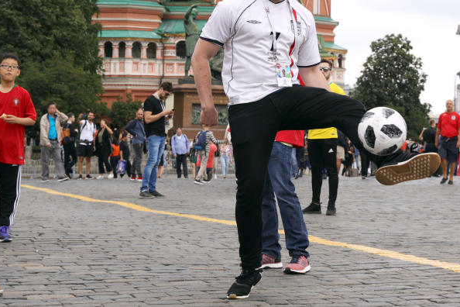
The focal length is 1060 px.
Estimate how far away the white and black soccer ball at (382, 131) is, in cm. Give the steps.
Edge pixels: (357, 131), (407, 131)
Real size ≈ 26.2 cm
Size in pixels = 407 - 357 = 50 px
Distance from the camera = focal length × real size / size in pixels = 1060 × 26.2 / 50 = 555.4 cm
